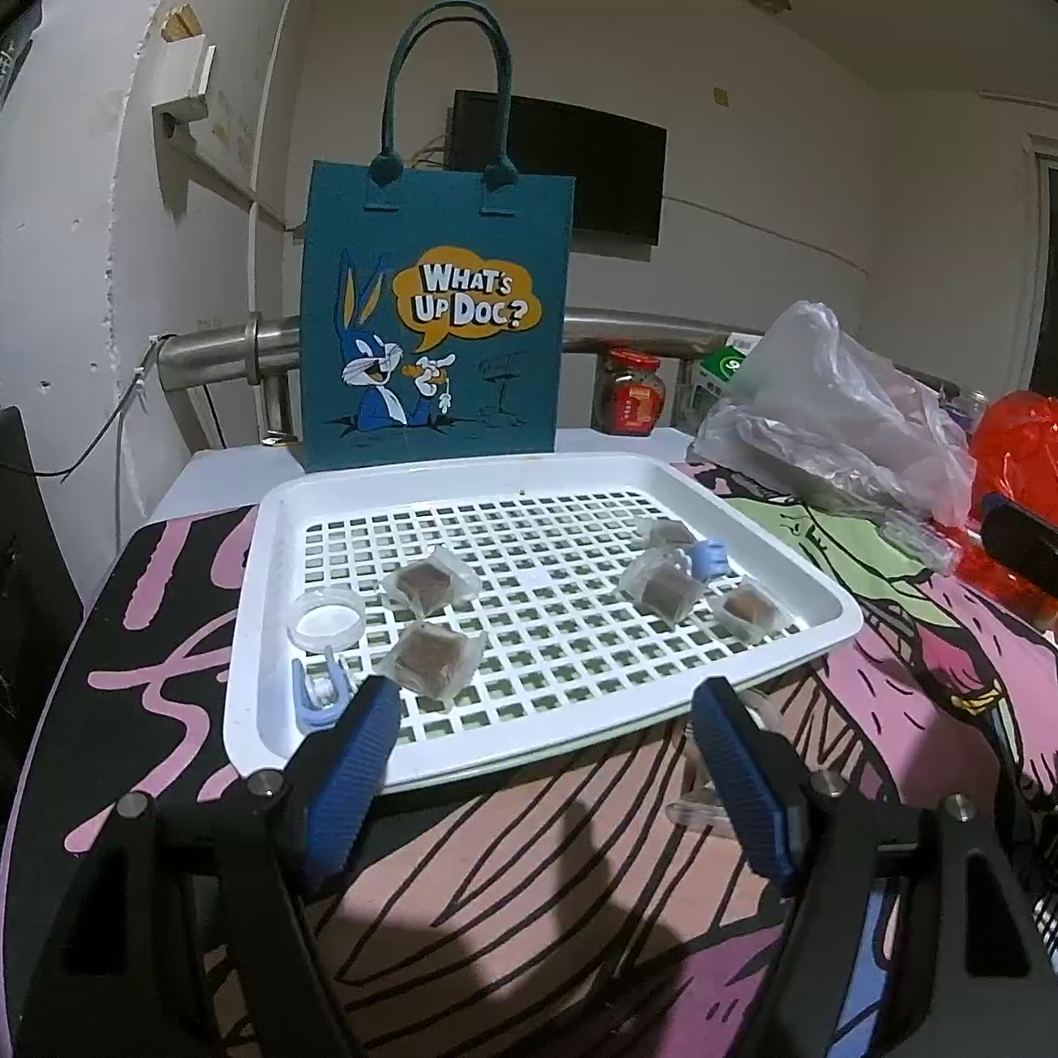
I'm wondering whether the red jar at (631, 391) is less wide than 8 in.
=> Yes
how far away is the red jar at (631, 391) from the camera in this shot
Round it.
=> Around 58 cm
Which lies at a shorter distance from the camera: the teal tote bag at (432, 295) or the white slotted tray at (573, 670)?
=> The white slotted tray
